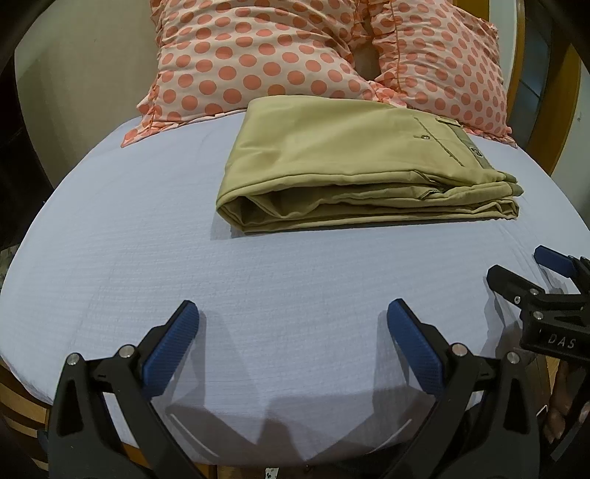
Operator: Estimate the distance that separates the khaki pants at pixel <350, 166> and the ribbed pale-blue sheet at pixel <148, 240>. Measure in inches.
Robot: About 6.5 inches
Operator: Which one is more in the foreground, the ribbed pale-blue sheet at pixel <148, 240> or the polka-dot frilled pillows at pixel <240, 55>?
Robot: The ribbed pale-blue sheet
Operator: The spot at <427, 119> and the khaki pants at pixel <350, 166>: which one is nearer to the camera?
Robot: The khaki pants at pixel <350, 166>
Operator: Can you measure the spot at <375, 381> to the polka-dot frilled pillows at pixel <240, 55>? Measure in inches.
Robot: About 17.0 inches
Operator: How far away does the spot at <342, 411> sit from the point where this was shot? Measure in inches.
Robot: About 3.4 inches
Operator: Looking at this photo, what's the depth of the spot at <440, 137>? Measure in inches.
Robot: About 9.1 inches
